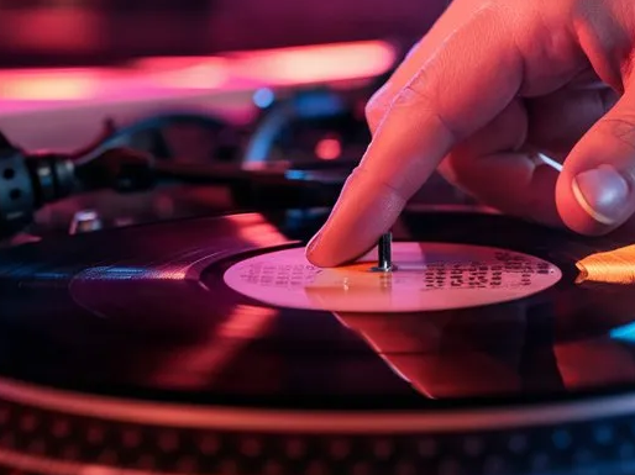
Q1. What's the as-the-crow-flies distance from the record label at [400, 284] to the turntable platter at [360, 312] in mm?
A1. 43

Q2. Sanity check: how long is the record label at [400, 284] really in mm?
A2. 108

